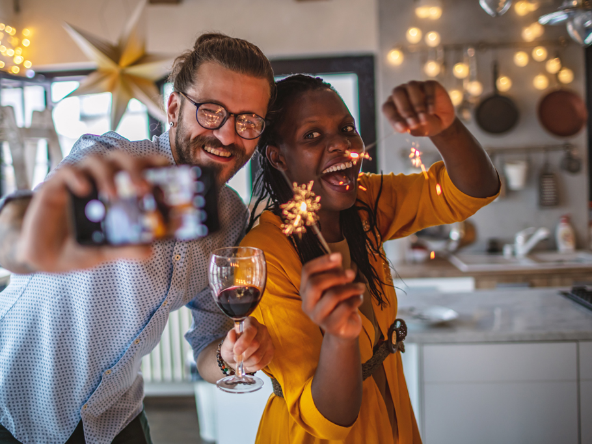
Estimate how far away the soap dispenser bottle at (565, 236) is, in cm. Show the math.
Endpoints: (564, 214), (567, 252)
True size ≈ 28.2 cm
Apparent size = √((567 - 564)² + (252 - 214)²) = 38 px
Focal length ≈ 480 px
Distance from the camera = focal length · true size / apparent size = 480 · 28.2 / 38 = 356.2 cm
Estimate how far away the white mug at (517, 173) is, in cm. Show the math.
Endpoints: (516, 160), (516, 190)
True size ≈ 22.9 cm
Apparent size = 190 - 160 = 30 px
Distance from the camera = focal length · true size / apparent size = 480 · 22.9 / 30 = 366.4 cm
